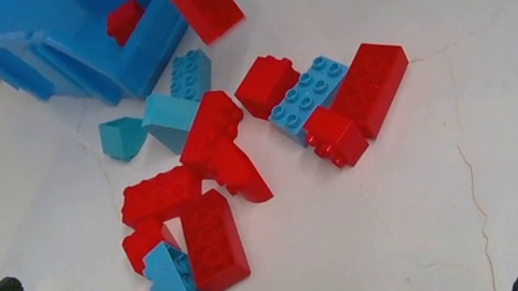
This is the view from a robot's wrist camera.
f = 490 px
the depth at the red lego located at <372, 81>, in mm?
From where the picture was taken, the red lego located at <372, 81> is about 329 mm away.
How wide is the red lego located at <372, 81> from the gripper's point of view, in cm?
The physical width of the red lego located at <372, 81> comes out to 3.5 cm.
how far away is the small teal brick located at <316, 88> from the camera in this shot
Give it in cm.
Seen from the camera, the small teal brick located at <316, 88> lies at a depth of 35.4 cm.
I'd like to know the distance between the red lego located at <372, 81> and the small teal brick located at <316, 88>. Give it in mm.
Between the red lego located at <372, 81> and the small teal brick located at <316, 88>, the distance is 43 mm.
